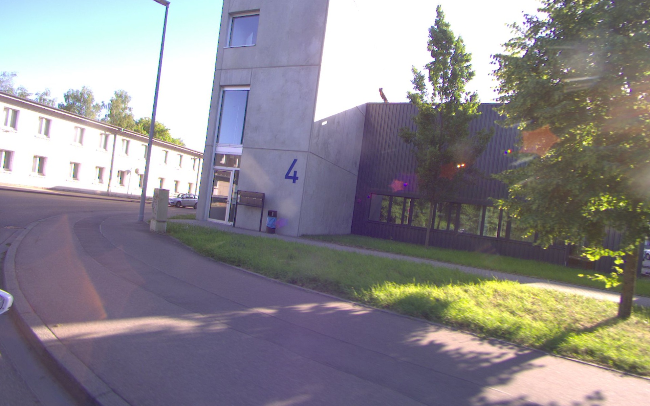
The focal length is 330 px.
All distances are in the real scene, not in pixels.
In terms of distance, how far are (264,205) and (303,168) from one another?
236 centimetres

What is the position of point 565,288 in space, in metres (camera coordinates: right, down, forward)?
(6.44, 1.99, 9.01)

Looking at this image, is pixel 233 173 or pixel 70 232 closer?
pixel 70 232

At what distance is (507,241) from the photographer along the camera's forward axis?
1716 cm

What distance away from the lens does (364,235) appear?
65.4 feet

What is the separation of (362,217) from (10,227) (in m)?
15.3

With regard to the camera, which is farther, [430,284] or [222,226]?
[222,226]

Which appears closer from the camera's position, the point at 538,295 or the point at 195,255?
the point at 538,295

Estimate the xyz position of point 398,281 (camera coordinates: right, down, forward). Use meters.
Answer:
(1.48, 1.37, 6.80)

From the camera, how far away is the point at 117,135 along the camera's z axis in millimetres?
32590

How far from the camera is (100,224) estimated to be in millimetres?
12038

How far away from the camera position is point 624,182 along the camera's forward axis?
5609 millimetres

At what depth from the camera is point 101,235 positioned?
9.41 m

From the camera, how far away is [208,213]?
15959mm

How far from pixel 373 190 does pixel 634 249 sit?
15.1 m

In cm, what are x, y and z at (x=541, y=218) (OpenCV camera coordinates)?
(392, 12, 609)

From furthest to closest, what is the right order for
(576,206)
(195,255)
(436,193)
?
(436,193) > (195,255) > (576,206)

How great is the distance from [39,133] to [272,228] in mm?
25539

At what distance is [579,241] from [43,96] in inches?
2901

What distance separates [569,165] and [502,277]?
477 cm

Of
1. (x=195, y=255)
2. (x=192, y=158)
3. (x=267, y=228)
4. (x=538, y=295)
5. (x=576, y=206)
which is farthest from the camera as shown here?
(x=192, y=158)

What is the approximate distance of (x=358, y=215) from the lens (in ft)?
66.1

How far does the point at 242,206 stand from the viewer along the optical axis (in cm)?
1454
